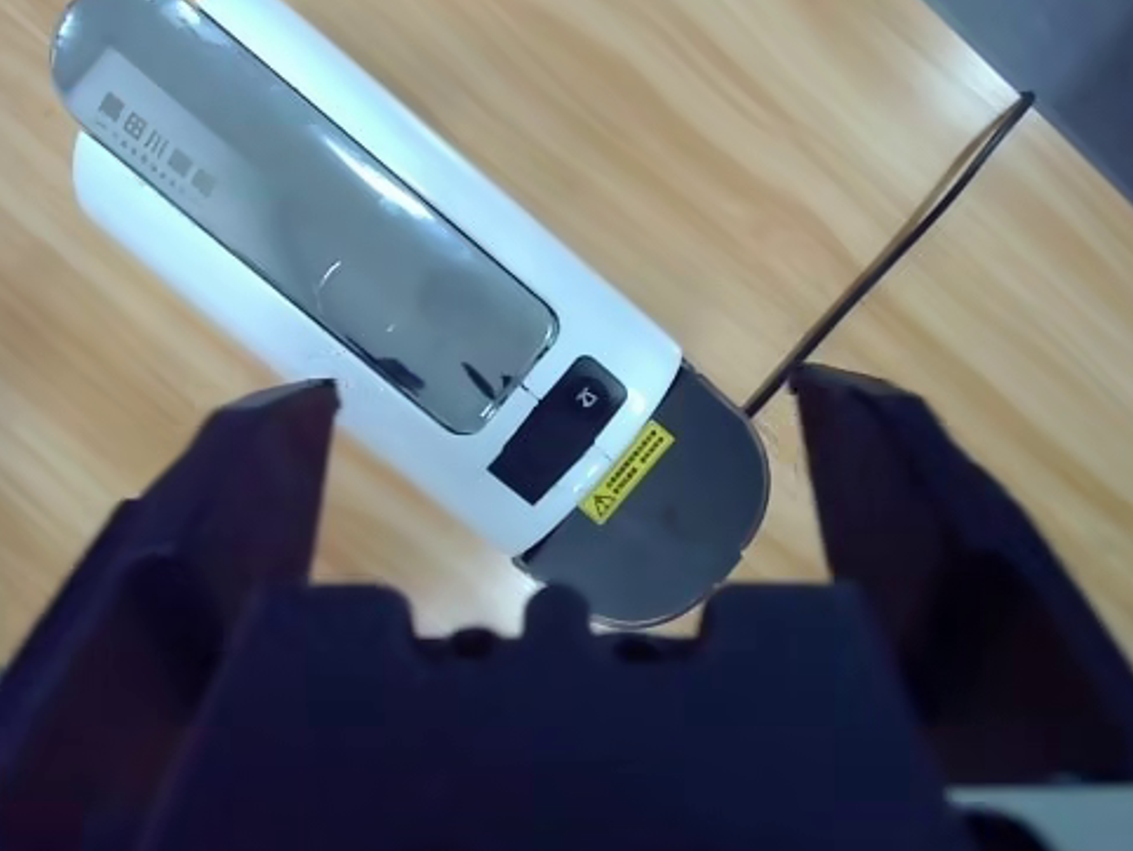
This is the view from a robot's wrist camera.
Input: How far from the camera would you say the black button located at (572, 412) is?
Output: 21.6cm.
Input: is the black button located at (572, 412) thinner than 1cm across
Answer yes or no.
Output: No.
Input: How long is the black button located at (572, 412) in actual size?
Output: 4.7cm.
